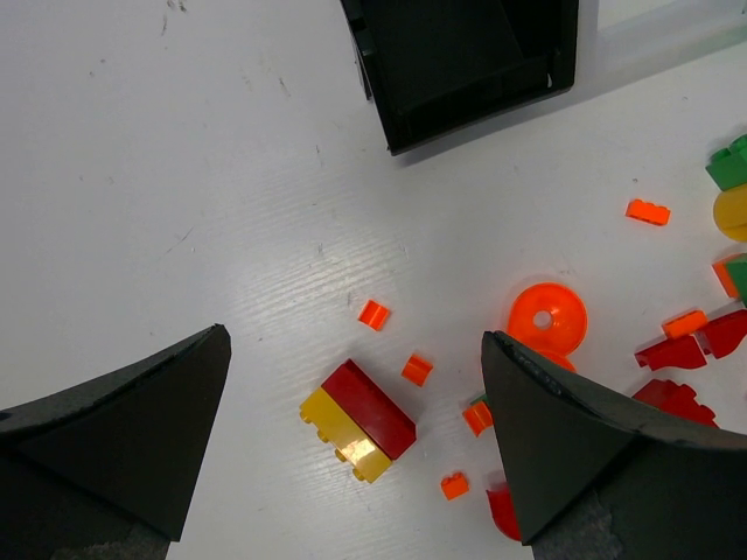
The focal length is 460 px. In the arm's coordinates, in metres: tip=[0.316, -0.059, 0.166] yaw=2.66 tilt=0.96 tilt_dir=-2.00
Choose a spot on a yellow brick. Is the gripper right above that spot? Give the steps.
Yellow brick: pixel (320, 411)
Going straight down, the gripper lands at: (384, 328)
Offset right in the picture ≈ -0.038 m
Offset up in the picture ≈ -0.050 m
Picture right, in the arm's axes = (cos(yaw), sin(yaw)) = (cos(2.66), sin(2.66)) = (-0.886, 0.463)
Picture up, in the arm's axes = (-sin(yaw), cos(yaw)) = (-0.463, -0.886)
Move = offset right * picture right + offset up * picture up = -0.038 * (-0.886, 0.463) + (-0.050) * (-0.463, -0.886) = (0.057, 0.027) m
Goal = tip + move = (0.316, -0.059) + (0.057, 0.027) = (0.373, -0.032) m
Length of the move = sqrt(0.057^2 + 0.027^2) = 0.063 m
Lined up (within 0.02 m)? 0.063 >= 0.02, so no
